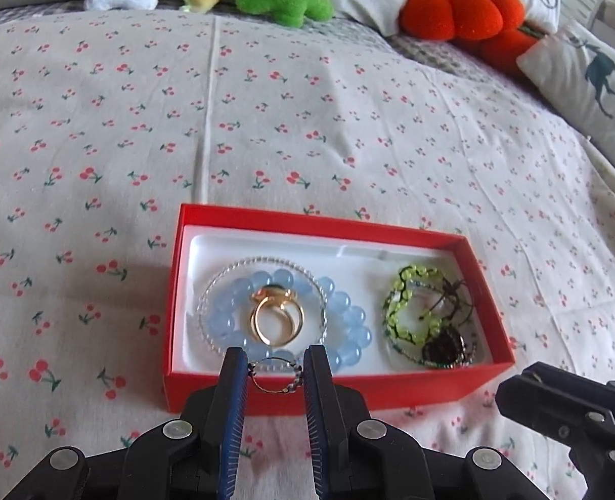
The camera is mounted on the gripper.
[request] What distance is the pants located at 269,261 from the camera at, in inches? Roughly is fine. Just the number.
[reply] Not in the image
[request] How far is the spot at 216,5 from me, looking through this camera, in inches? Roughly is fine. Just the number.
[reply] 20
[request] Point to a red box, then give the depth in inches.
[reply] 472,378, 7 inches
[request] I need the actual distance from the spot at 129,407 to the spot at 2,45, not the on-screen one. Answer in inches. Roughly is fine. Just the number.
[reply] 17
